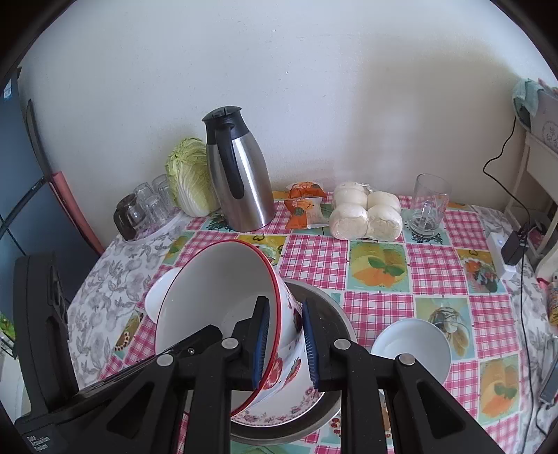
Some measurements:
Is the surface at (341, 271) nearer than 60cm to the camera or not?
yes

